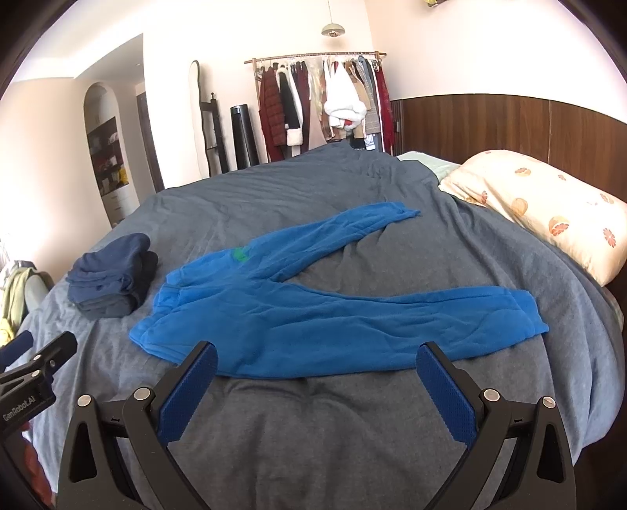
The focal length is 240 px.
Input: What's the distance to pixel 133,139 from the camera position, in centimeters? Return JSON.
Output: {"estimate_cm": 222.4}
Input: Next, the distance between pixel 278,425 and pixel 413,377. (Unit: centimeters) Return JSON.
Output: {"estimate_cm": 14.2}
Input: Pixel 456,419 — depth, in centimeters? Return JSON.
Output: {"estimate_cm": 6.3}
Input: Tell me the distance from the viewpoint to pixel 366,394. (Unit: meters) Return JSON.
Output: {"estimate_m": 0.214}
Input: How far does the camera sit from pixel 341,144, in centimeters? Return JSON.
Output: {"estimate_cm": 146.0}
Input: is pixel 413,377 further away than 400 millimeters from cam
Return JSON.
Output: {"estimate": false}
